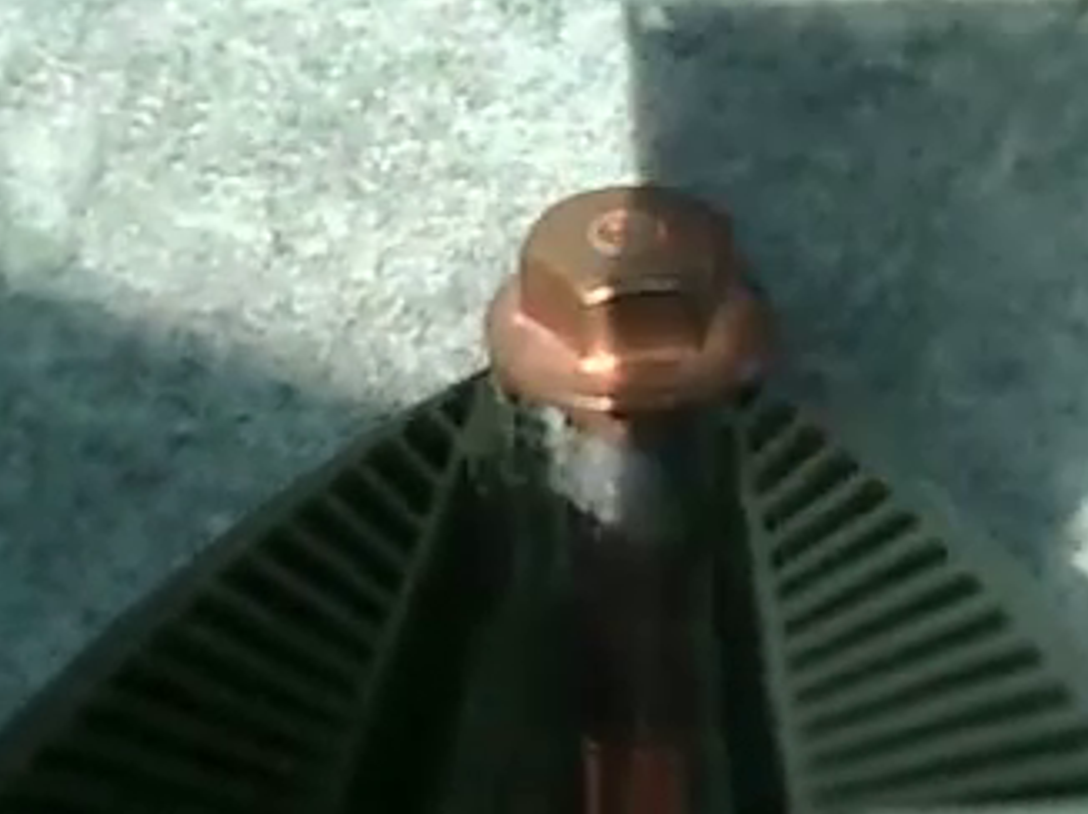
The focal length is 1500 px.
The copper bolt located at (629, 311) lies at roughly 10.2 centimetres from the camera.
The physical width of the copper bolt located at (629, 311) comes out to 1.9 centimetres.
